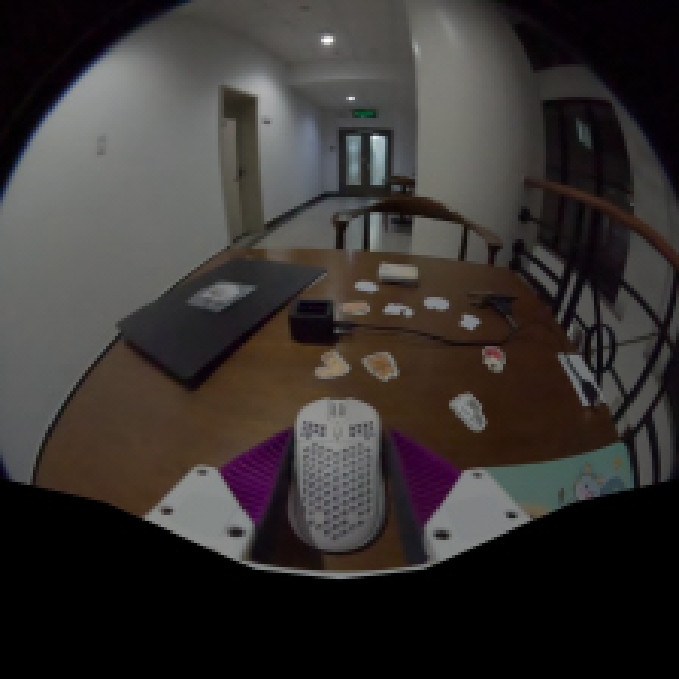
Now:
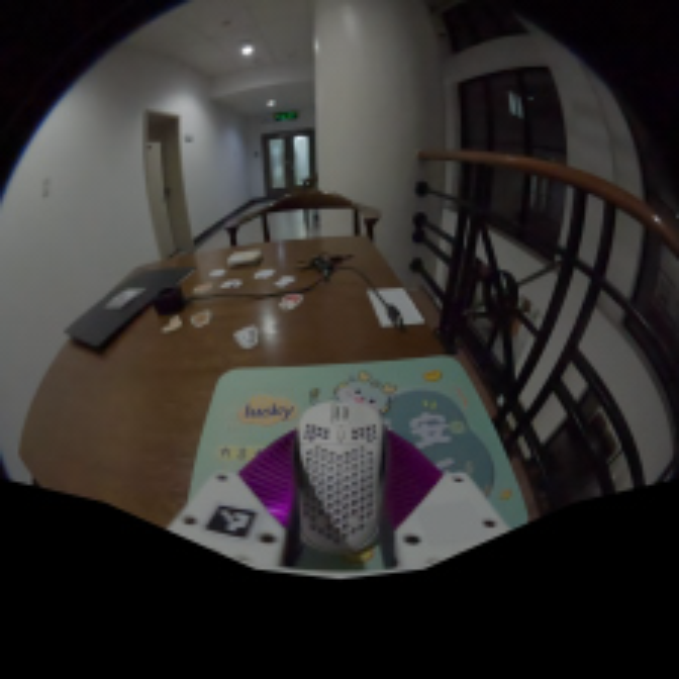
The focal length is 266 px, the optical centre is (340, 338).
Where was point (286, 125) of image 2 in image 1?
[365, 123]
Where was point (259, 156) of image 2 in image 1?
[335, 150]
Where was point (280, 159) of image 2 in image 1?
[356, 156]
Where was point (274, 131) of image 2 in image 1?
[352, 127]
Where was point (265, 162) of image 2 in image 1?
[341, 157]
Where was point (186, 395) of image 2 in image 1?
hidden
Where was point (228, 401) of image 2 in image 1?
hidden
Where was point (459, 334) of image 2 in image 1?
hidden
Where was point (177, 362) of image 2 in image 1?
hidden
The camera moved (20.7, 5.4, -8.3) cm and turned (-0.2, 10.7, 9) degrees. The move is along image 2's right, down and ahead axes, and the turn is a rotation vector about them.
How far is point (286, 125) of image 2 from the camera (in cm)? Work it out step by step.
Same point in image 1: (365, 123)
Lens distortion: too large to triangulate
Depth ≈ 476.2 cm
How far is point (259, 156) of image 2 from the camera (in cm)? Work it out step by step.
Same point in image 1: (335, 150)
Lens distortion: too large to triangulate
Depth ≈ 518.7 cm
